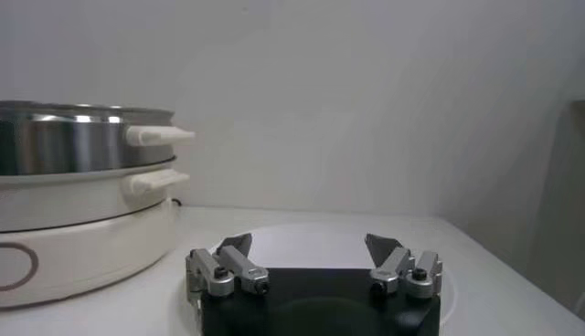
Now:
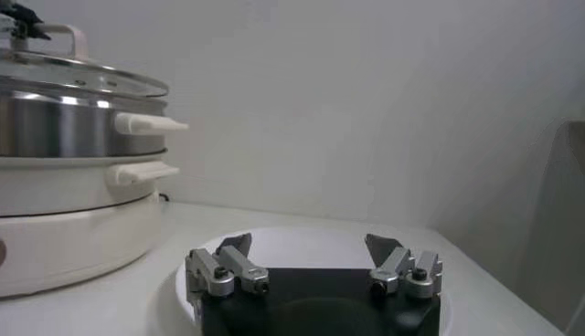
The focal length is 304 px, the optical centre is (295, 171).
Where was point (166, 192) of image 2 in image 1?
[178, 197]
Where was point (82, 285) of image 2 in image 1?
[107, 289]
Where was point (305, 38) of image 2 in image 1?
[302, 38]
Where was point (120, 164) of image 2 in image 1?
[133, 175]
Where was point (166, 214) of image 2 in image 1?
[180, 218]
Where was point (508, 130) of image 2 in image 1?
[510, 114]
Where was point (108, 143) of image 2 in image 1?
[121, 156]
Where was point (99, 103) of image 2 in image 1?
[110, 119]
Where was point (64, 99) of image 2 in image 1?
[78, 118]
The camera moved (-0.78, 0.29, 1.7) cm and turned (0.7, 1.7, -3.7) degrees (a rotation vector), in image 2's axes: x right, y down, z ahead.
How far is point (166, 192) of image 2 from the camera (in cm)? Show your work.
Same point in image 1: (178, 197)
Lens distortion: small
Corrected for the turn = (178, 197) rotated by (-0.7, -1.7, 3.7) degrees = (166, 193)
Shift in y = 193 - 192 = 1 px, too small to triangulate
Depth by eye ≈ 73.6 cm
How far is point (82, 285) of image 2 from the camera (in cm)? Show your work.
Same point in image 1: (107, 289)
Lens distortion: small
Corrected for the turn = (107, 289) rotated by (-0.7, -1.7, 3.7) degrees = (86, 283)
Shift in x = 86 - 82 = 4 px, too small to triangulate
Depth by eye ≈ 33.8 cm
